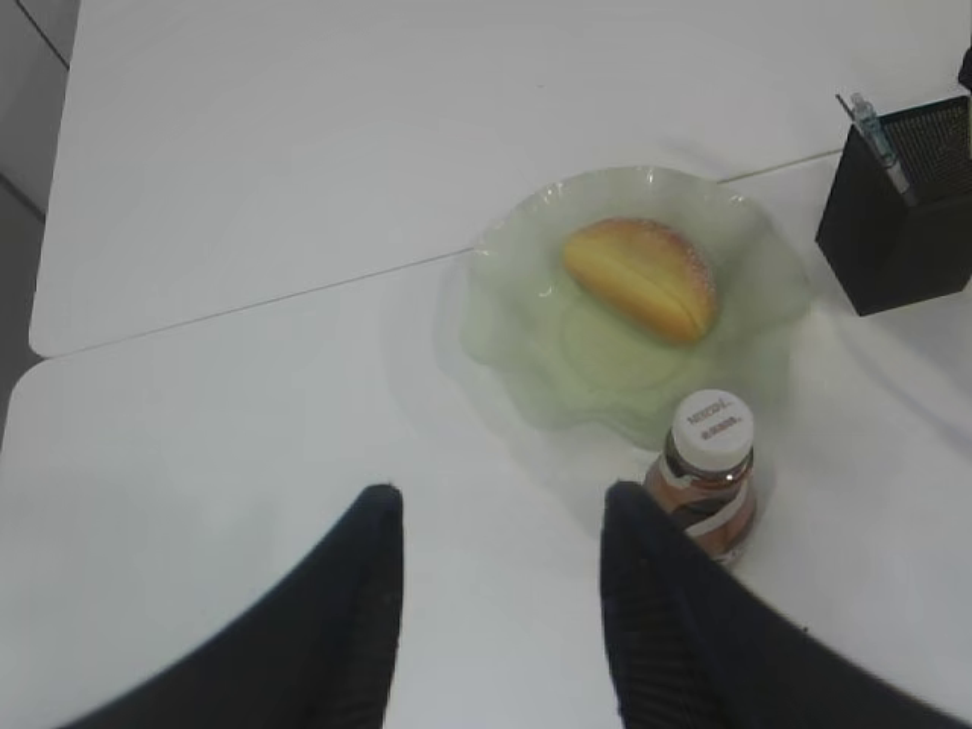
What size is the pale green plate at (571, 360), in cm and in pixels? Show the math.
True size ≈ 21.0 cm
Opposite edges: (469, 272), (789, 332)
Size in the image = √((789 − 469)² + (332 − 272)²) = 326 px
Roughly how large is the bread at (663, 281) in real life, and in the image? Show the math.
True size ≈ 10.9 cm
Opposite edges: (581, 230), (716, 314)
Size in the image = √((716 − 581)² + (314 − 230)²) = 159 px
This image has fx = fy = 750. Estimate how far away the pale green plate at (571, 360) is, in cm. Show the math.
Depth = focal length × true size ÷ size in the image = 750 × 21.0 ÷ 326 = 48.3 cm
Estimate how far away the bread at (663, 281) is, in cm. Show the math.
Depth = focal length × true size ÷ size in the image = 750 × 10.9 ÷ 159 = 51.4 cm
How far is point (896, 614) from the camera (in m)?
0.407
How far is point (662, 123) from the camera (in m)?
0.632
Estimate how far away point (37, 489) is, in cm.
53.8
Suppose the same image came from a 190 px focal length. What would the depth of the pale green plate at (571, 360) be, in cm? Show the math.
Depth = focal length × true size ÷ size in the image = 190 × 21.0 ÷ 326 = 12.2 cm
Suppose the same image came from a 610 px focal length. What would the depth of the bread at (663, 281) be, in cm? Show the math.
Depth = focal length × true size ÷ size in the image = 610 × 10.9 ÷ 159 = 41.8 cm
